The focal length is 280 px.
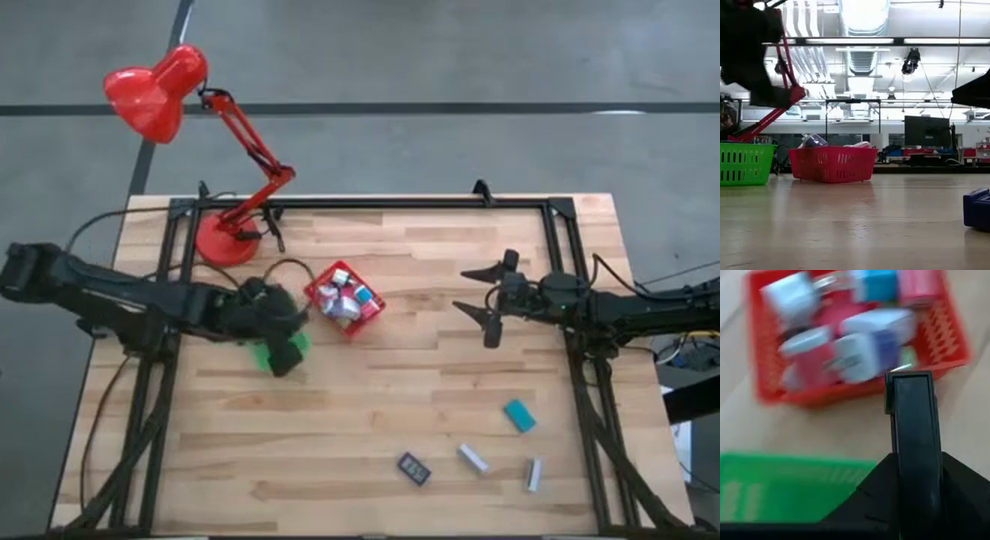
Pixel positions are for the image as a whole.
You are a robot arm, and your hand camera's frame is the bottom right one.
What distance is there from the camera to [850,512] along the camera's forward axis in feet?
0.20

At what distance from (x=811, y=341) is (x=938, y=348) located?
9.9 centimetres

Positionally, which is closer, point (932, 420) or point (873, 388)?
point (932, 420)

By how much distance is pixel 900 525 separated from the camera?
0.08 m

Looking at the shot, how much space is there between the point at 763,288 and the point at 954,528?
217 millimetres

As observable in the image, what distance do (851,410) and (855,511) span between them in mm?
185

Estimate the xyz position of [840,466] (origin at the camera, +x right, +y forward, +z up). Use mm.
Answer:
(-9, 182, -39)

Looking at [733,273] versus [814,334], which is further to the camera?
[733,273]

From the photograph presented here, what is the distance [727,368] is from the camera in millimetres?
270

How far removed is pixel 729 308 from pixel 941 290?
0.20 metres

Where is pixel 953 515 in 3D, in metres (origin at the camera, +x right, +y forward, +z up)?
(0.027, 0.075, -0.031)

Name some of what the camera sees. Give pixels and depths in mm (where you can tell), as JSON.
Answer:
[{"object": "red bin", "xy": [873, 385]}, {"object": "green bin", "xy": [777, 490], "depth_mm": 231}]

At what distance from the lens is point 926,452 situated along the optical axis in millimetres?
84

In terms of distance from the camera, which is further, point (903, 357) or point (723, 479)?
point (903, 357)

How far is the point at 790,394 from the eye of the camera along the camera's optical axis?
0.20m

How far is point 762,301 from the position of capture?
227 millimetres

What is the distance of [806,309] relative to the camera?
0.22 meters

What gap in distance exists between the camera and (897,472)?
85 millimetres
